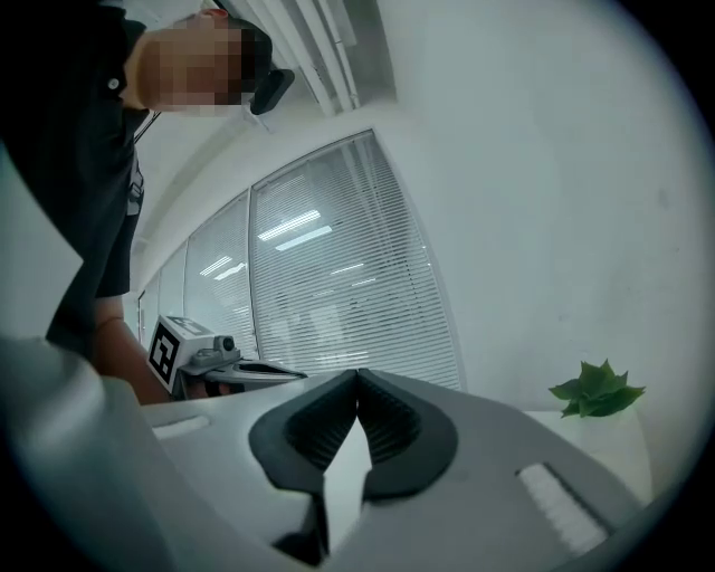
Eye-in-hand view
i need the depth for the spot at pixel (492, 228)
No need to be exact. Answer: 66 centimeters
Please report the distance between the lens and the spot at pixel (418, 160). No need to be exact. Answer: 84 centimeters
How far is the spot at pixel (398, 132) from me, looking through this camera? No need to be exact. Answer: 91 centimeters
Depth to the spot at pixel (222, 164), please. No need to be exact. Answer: 147 centimeters
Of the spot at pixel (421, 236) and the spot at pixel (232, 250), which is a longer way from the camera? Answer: The spot at pixel (232, 250)
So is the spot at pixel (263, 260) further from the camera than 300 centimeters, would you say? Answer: Nope
